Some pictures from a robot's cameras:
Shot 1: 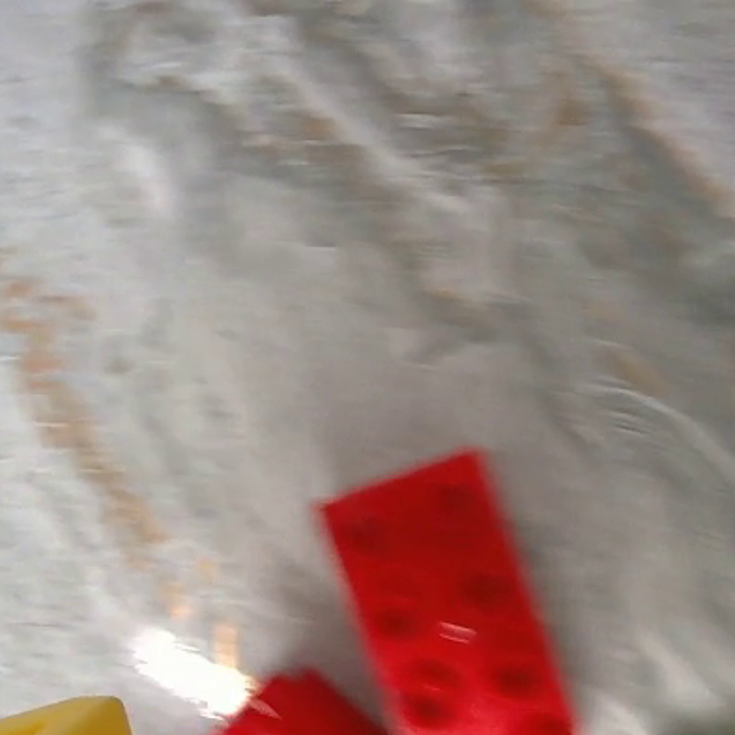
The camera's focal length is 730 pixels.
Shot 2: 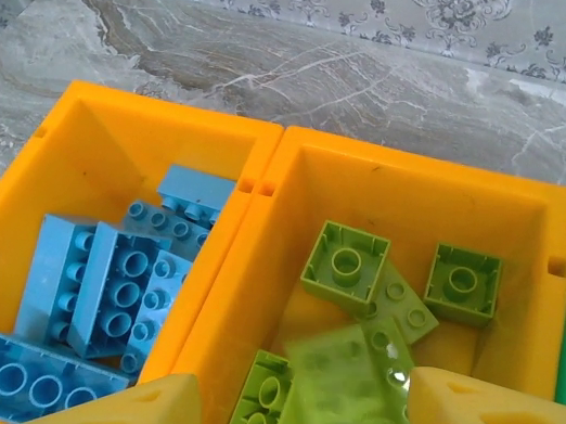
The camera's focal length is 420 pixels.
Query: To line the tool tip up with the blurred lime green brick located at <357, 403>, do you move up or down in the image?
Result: down
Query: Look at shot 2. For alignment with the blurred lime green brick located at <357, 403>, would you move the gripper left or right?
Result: right
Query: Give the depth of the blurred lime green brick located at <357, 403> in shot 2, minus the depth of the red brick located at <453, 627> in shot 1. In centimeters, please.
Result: 5.0cm
